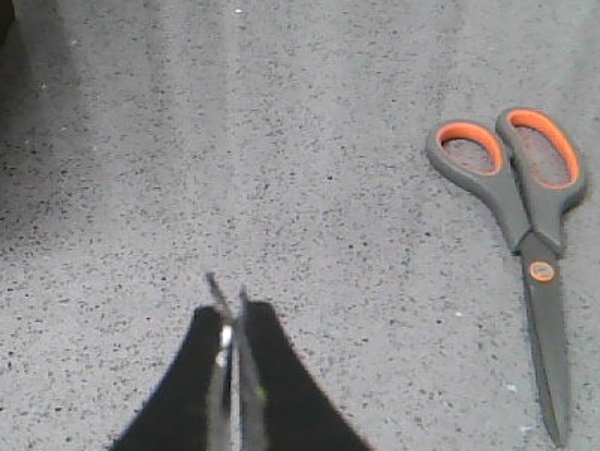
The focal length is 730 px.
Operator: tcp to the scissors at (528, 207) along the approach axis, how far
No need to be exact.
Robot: about 23 centimeters
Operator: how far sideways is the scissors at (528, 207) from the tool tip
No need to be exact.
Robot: 15 centimeters to the right
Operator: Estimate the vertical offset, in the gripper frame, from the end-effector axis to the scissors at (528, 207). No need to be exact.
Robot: 8 centimeters down
